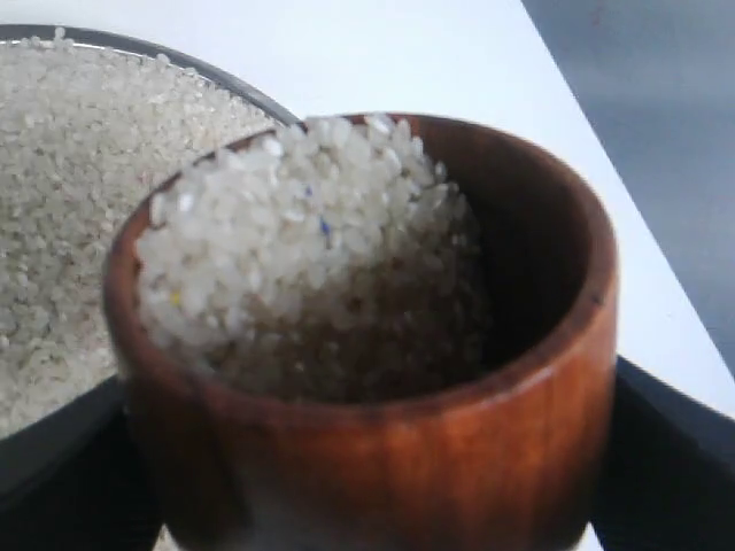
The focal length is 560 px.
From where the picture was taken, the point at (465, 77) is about 14 inches away.
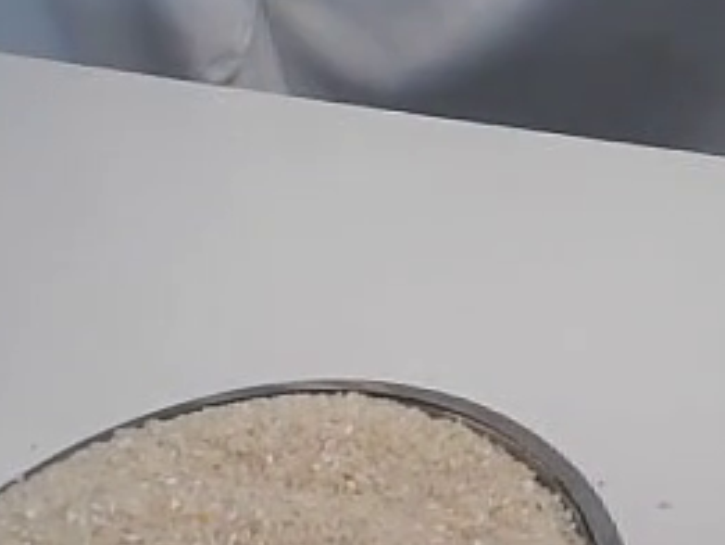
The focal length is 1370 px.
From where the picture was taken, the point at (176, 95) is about 32 inches away.
